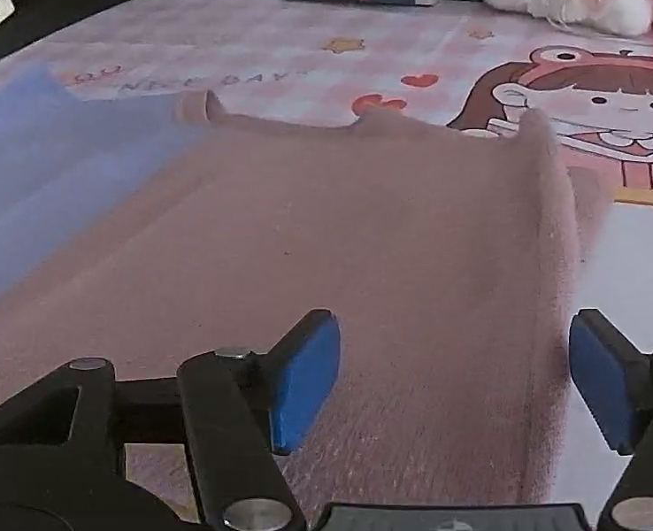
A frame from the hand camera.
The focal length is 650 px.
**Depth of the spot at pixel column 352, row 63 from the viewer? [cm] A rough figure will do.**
Roughly 46 cm

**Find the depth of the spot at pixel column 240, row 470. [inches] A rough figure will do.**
Roughly 3 in

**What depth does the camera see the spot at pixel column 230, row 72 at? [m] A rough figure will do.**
Roughly 0.47 m

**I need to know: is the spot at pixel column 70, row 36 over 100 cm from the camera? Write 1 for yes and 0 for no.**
0

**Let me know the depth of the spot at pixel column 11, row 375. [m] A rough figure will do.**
Roughly 0.20 m

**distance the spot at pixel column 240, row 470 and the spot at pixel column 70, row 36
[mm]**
Roughly 664 mm

